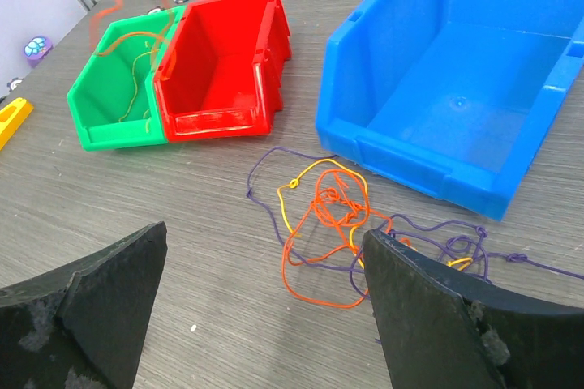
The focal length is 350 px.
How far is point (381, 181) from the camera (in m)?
0.31
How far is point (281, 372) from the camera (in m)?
0.25
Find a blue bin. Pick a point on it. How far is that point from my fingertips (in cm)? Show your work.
Where the fingertips would meet: at (262, 235), depth ≈ 14.9 cm
Blue bin: at (450, 72), depth ≈ 34.8 cm
Ahead = object depth - fingertip depth = 34.8 - 14.9 = 19.9 cm
Right of the fingertips ≈ 18.4 cm
Down from the fingertips ≈ -14.0 cm
Total distance = √(ahead² + right² + down²) = √(19.9² + 18.4² + (-14.0)²) = 30.5 cm
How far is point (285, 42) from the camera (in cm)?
41.3
